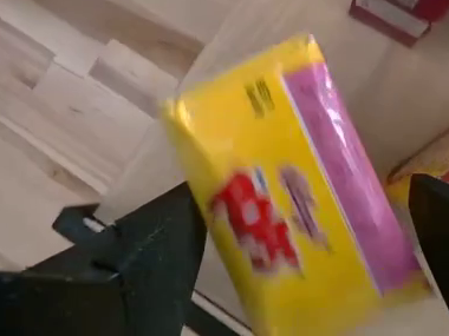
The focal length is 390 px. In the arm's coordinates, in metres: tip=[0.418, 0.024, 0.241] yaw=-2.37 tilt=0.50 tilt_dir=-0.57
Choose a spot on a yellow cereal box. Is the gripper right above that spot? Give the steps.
Yellow cereal box: at (288, 189)
Spot straight below the gripper: (315, 190)
Gap right in the picture ≈ -0.005 m
Gap up in the picture ≈ 0.001 m
Picture right, in the arm's axes = (cos(yaw), sin(yaw)) = (cos(-2.37), sin(-2.37)) = (-0.717, -0.697)
Picture up, in the arm's axes = (-sin(yaw), cos(yaw)) = (0.697, -0.717)
Move = gap right × picture right + gap up × picture up = -0.005 × (-0.717, -0.697) + 0.001 × (0.697, -0.717) = (0.004, 0.003) m
New position = tip + move = (0.418, 0.024) + (0.004, 0.003) = (0.422, 0.027) m
Length of the move = √(0.004² + 0.003²) = 0.005 m
Lined up (within 0.02 m)? 0.005 < 0.02, so yes
